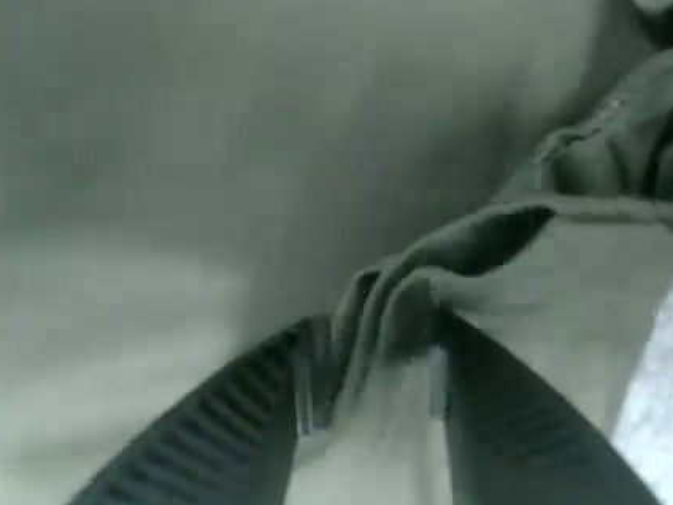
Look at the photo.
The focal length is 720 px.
Along the camera's viewing axis, the surface at (213, 102) is 0.124 metres out.
Measured from the camera, the surface at (51, 188) is 0.130 metres away.
The Euclidean distance from the surface at (51, 188) to the surface at (75, 165) measures 0.006 metres.
In this image, the depth of the surface at (642, 153) is roughly 0.122 metres.
Relative to the camera, the surface at (37, 167) sits at a depth of 0.128 metres.
